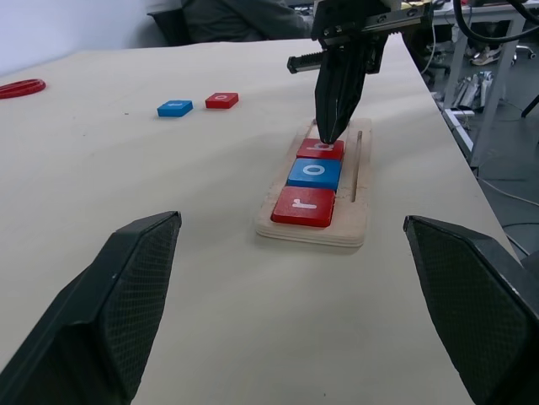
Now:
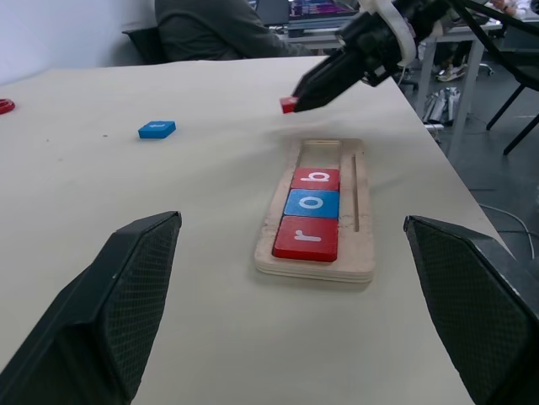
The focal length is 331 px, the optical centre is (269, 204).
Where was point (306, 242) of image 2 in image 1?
[303, 209]
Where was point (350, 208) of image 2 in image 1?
[350, 181]
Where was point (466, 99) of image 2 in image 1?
[499, 84]
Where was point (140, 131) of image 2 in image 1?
[159, 109]
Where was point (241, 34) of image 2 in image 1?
[264, 15]
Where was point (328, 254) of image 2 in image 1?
[321, 220]
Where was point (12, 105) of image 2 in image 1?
[43, 84]
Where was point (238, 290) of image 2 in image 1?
[237, 250]
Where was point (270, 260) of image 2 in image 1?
[269, 224]
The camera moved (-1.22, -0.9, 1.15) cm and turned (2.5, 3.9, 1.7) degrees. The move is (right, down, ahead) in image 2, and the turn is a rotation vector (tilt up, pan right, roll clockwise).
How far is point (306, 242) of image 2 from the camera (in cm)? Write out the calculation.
In image 1: (303, 209)
Lens distortion: small
With the camera's turn undone = (303, 209) rotated by (-2.5, -3.9, -1.7) degrees = (281, 223)
Disparity in x = 281 - 306 = -25 px
Pixels from centre = 281 - 269 = 12 px
Depth = (focal length * move right - pixels from centre * move ahead) / disparity = (331 * (-1.22) - 12 * 1.15) / (-25) = (-403.82 - 13.8) / (-25) = -417.62 / (-25) = 16.7 cm
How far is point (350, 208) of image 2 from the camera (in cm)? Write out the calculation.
In image 1: (350, 181)
Lens distortion: small
With the camera's turn undone = (350, 181) rotated by (-2.5, -3.9, -1.7) degrees = (326, 194)
Disparity in x = 326 - 350 = -24 px
Pixels from centre = 326 - 269 = 57 px
Depth = (focal length * move right - pixels from centre * move ahead) / disparity = (331 * (-1.22) - 57 * 1.15) / (-24) = (-403.82 - 65.55) / (-24) = -469.37 / (-24) = 19.6 cm
